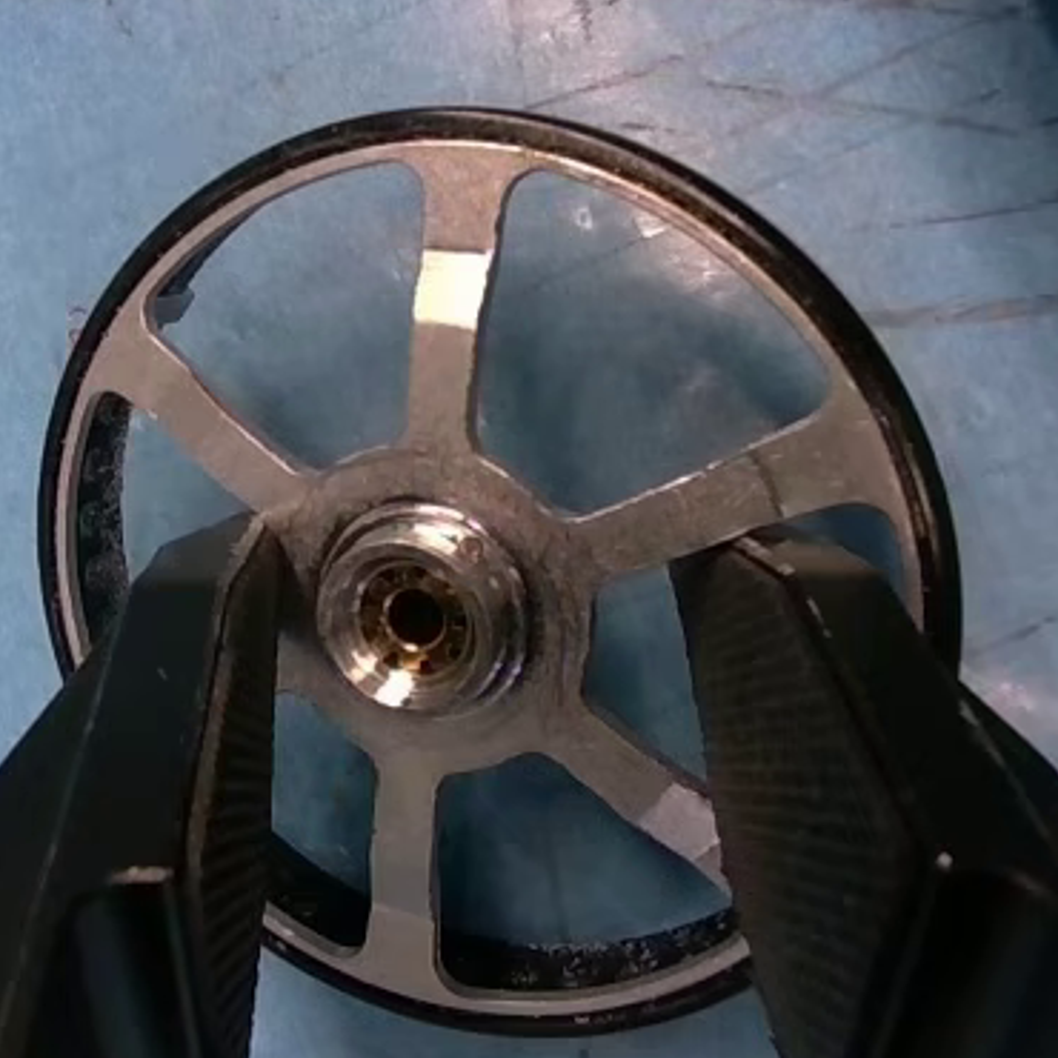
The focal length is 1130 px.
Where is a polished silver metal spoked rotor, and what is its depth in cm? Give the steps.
Pixel: (438, 639)
Endpoints: (314, 161), (728, 967)
Size in the image = √((728 - 314)² + (967 - 161)²) = 906 px
Real size ≈ 8.8 cm
Distance = focal length · real size / size in the image = 1130 · 8.8 / 906 = 11.0 cm
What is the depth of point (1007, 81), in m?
0.113
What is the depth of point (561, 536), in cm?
10.2
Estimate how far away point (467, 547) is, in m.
0.100
